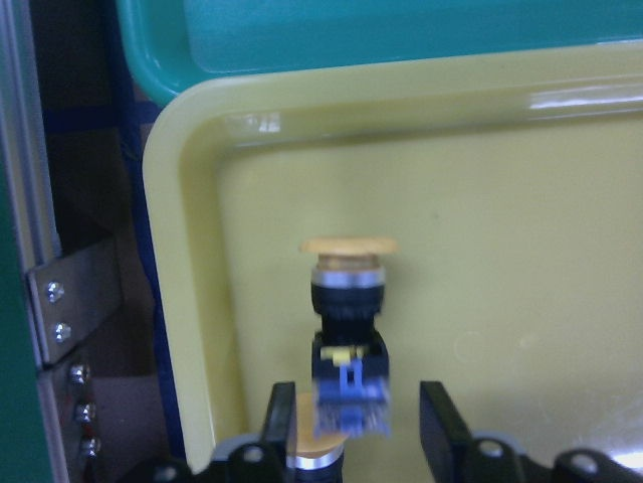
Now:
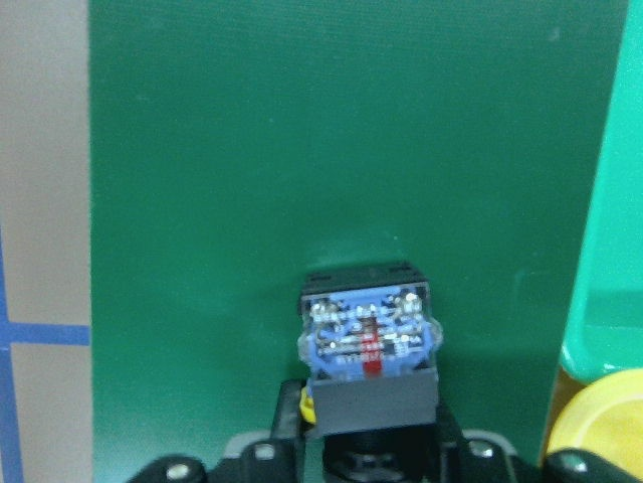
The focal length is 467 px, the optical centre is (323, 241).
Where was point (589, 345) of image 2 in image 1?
[183, 76]
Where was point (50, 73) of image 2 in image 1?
out of view
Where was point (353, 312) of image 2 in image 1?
out of view
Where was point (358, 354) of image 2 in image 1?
out of view
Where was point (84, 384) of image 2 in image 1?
out of view
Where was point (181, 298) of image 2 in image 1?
out of view
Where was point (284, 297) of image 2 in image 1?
out of view
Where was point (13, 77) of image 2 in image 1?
out of view
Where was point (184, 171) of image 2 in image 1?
out of view
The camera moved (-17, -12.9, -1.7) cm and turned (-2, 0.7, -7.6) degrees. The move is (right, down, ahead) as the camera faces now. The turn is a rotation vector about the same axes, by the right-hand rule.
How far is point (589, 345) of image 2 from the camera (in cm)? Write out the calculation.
In image 1: (183, 76)
Lens distortion: small
With the camera's turn undone = (183, 76) rotated by (2, -0.7, 7.6) degrees = (199, 39)
Disparity in x = 199 − 589 = -390 px
Pixels from centre = 199 − 323 = -124 px
Depth = (focal length × move right − pixels from centre × move ahead) ÷ disparity = (467 × (-17) − (-124) × (-1.7)) ÷ (-390) = (-7939 − 210.8) ÷ (-390) = -8149.8 ÷ (-390) = 20.9 cm
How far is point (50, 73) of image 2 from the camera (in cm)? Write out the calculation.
In image 1: out of view, so can't triangulate
Depth ≈ 19.9 cm
